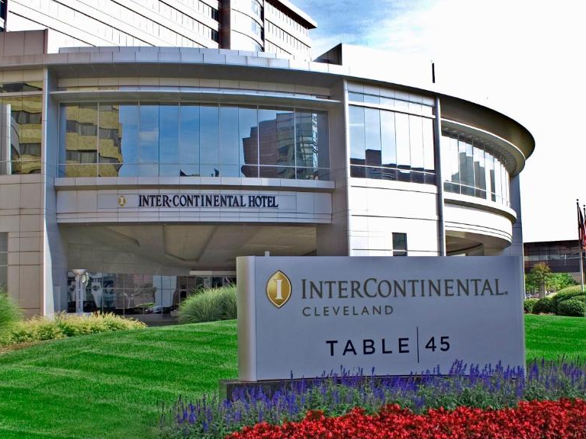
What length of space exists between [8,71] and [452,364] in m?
23.9

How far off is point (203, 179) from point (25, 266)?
7762mm

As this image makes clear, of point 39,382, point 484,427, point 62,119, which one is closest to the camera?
point 484,427

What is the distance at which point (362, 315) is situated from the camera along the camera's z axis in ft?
28.8

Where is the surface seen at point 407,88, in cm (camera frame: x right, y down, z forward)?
(520, -593, 3035)

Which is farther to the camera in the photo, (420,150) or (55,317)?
(420,150)

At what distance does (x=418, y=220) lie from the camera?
29.8 m

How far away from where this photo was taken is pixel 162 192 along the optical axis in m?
27.1

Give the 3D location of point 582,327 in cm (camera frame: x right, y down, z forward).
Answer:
(928, 346, 2161)

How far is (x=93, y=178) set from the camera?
87.7 ft

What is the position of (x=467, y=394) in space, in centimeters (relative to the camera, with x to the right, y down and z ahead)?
(213, 214, 821)

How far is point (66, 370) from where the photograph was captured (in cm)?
1221

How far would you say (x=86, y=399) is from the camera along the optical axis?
34.2 ft

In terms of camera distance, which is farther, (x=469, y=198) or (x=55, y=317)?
(x=469, y=198)

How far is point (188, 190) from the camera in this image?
89.6 ft

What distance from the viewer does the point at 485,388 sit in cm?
841

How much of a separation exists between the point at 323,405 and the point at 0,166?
22909 mm

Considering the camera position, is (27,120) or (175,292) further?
(175,292)

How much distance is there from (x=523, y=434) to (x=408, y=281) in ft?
7.74

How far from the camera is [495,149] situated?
37153 millimetres

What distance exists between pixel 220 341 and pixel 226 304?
8.15 metres

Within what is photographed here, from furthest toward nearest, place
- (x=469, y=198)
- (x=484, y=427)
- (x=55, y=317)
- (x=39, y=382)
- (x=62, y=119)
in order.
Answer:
(x=469, y=198), (x=62, y=119), (x=55, y=317), (x=39, y=382), (x=484, y=427)

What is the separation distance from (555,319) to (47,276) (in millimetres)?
18905
